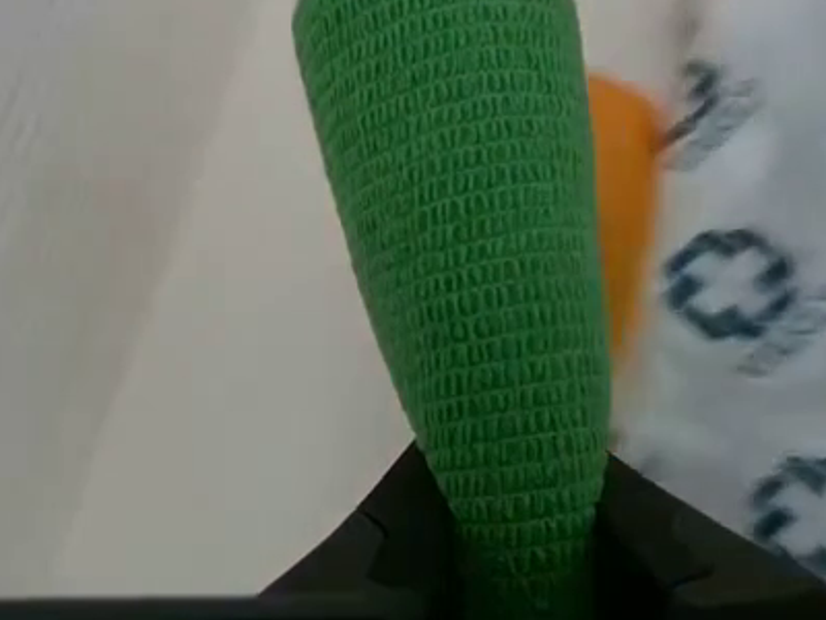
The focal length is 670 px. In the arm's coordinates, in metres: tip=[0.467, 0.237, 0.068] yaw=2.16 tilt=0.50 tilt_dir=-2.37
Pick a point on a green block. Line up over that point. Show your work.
Green block: pixel (465, 259)
Where the gripper would land: (489, 443)
Gap right in the image ~ -0.002 m
Gap up in the image ~ 0.021 m
Image right, in the arm's axes = (cos(yaw), sin(yaw)) = (cos(2.16), sin(2.16)) = (-0.556, 0.831)
Image up, in the arm's axes = (-sin(yaw), cos(yaw)) = (-0.831, -0.556)
Move = gap right * image right + gap up * image up = -0.002 * (-0.556, 0.831) + 0.021 * (-0.831, -0.556) = (-0.016, -0.013) m
Goal = tip + move = (0.467, 0.237) + (-0.016, -0.013) = (0.451, 0.224) m
Length of the move = sqrt((-0.016)**2 + (-0.013)**2) = 0.021 m
Lined up before the move (within 0.02 m)? 0.021 >= 0.02, so no
